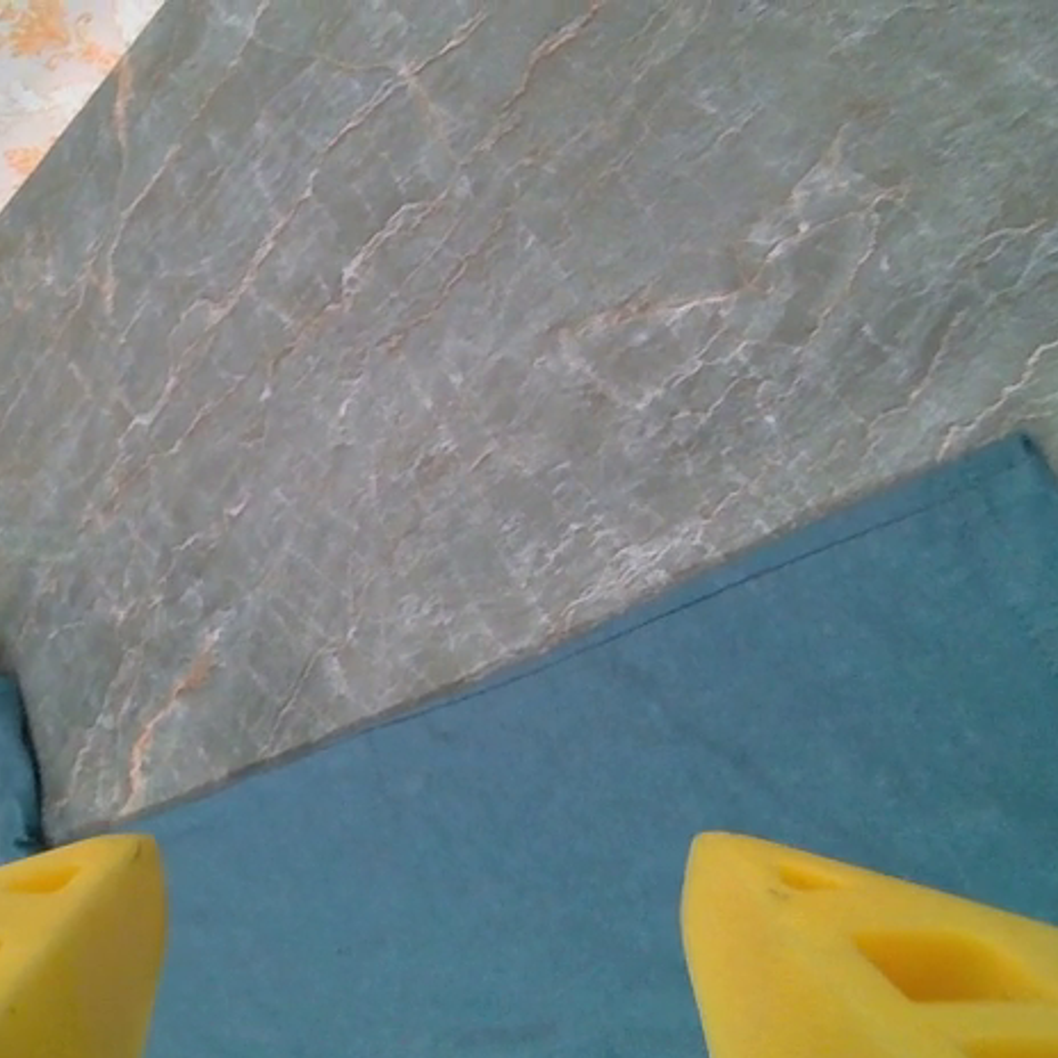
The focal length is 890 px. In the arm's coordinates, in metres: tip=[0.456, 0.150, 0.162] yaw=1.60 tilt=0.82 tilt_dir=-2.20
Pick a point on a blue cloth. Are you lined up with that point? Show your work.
Blue cloth: pixel (639, 753)
Going straight down, the gripper lands at: (825, 699)
Error right in the picture ~ -0.045 m
Error up in the picture ~ -0.019 m
Picture right, in the arm's axes = (cos(yaw), sin(yaw)) = (cos(1.60), sin(1.60)) = (-0.029, 1.000)
Picture up, in the arm's axes = (-sin(yaw), cos(yaw)) = (-1.000, -0.029)
Move = error right * picture right + error up * picture up = -0.045 * (-0.029, 1.000) + (-0.019) * (-1.000, -0.029) = (0.020, -0.044) m
Goal = tip + move = (0.456, 0.150) + (0.020, -0.044) = (0.476, 0.106) m
Length of the move = sqrt(0.020**2 + (-0.044)**2) = 0.048 m
Lined up (within 0.02 m)? 0.048 >= 0.02, so no
